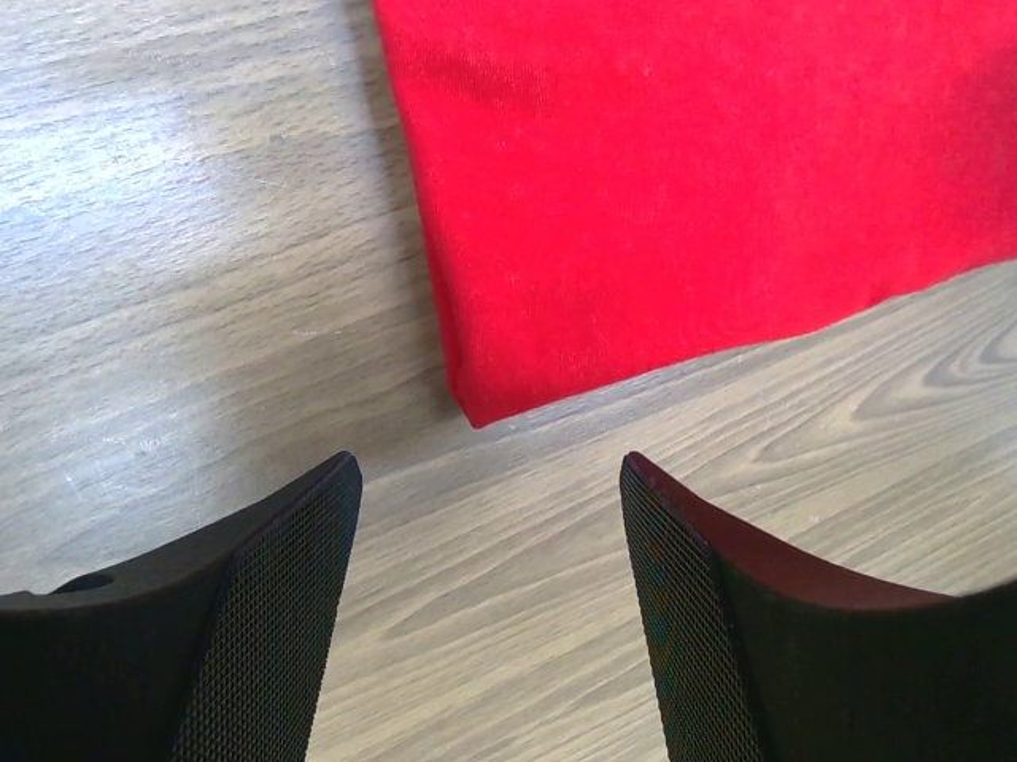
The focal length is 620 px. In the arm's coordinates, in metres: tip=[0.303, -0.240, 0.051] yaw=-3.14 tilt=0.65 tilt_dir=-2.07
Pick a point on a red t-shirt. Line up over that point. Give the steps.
Red t-shirt: at (699, 175)
Spot straight below the gripper: (449, 417)
Gap right in the image ~ 0.064 m
Gap up in the image ~ 0.067 m
Image right, in the arm's axes = (cos(yaw), sin(yaw)) = (cos(-3.14), sin(-3.14)) = (-1.000, -0.002)
Image up, in the arm's axes = (-sin(yaw), cos(yaw)) = (0.002, -1.000)
Move = gap right * image right + gap up * image up = 0.064 * (-1.000, -0.002) + 0.067 * (0.002, -1.000) = (-0.064, -0.067) m
Target = tip + move = (0.303, -0.240) + (-0.064, -0.067) = (0.239, -0.307) m
Distance to move = sqrt((-0.064)**2 + (-0.067)**2) = 0.093 m
Lined up before the move (within 0.02 m)? 0.093 >= 0.02, so no
